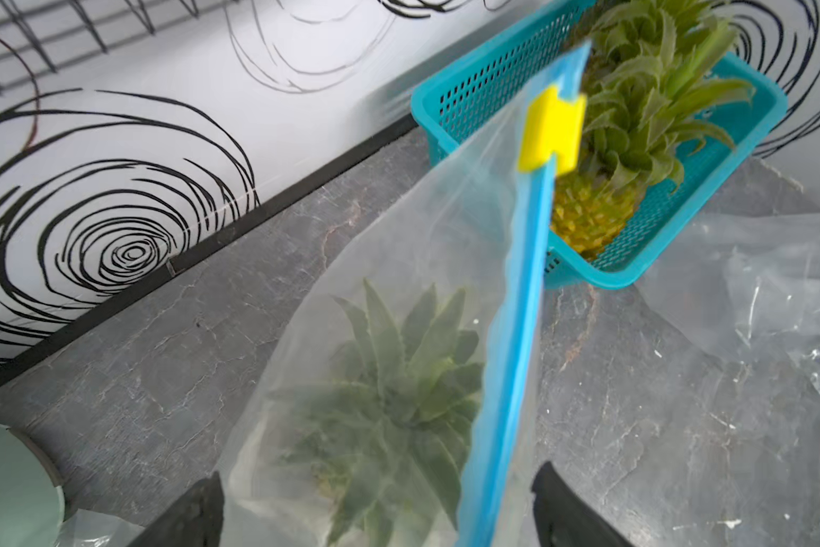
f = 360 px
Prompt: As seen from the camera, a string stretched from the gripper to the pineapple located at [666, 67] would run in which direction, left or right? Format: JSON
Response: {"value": "right"}

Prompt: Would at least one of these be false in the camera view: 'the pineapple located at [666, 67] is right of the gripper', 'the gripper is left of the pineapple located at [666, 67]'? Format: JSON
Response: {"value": "no"}

